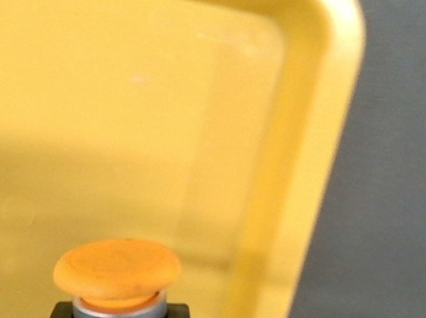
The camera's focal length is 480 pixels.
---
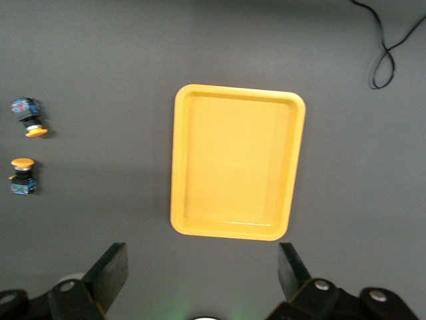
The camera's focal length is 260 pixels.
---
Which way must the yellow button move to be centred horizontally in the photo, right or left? Right.
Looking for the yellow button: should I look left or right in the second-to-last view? Left.
